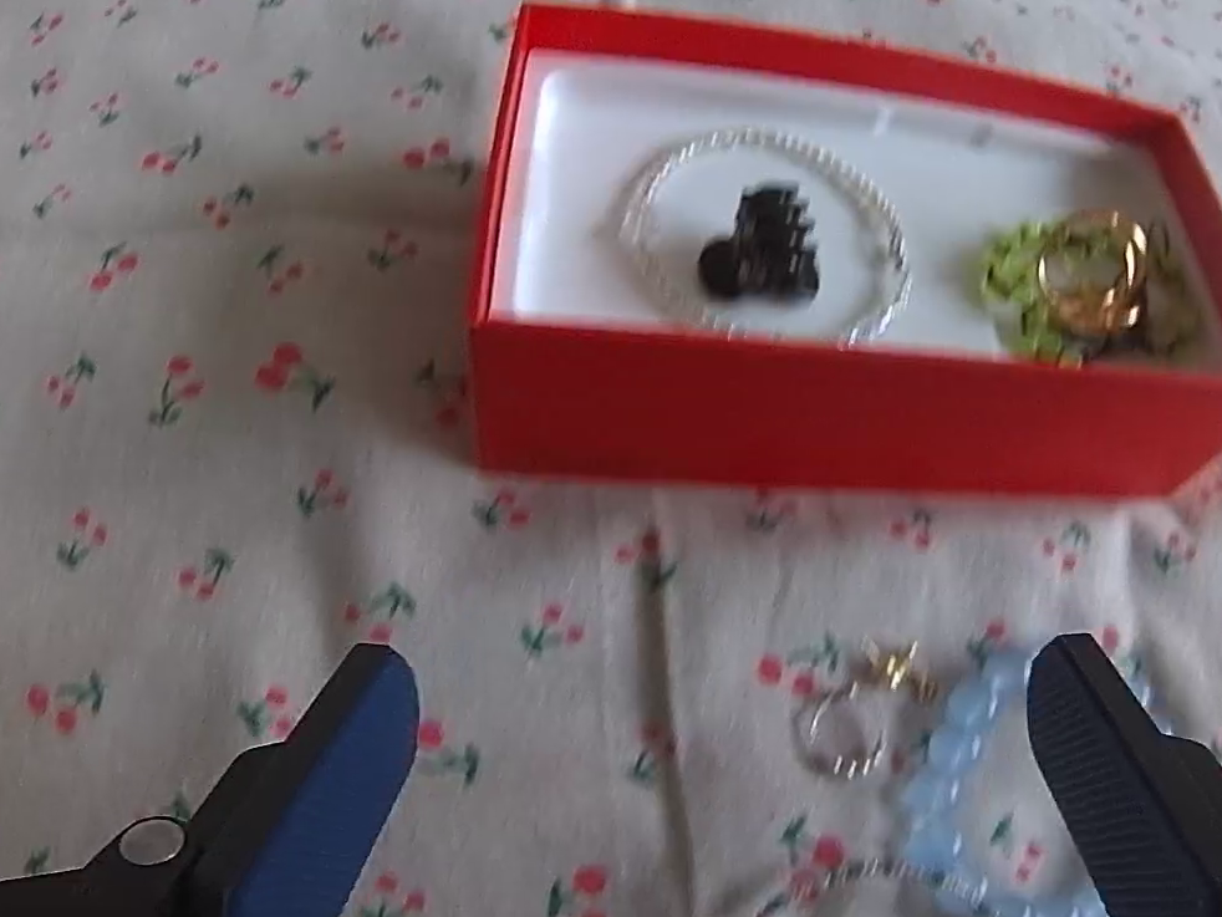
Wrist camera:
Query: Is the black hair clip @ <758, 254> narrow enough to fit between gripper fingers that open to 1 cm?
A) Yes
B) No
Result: B
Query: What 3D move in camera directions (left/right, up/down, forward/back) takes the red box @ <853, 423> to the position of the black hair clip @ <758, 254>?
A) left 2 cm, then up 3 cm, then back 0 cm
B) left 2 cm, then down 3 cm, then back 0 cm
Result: A
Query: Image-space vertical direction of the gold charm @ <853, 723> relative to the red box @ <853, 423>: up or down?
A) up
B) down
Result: B
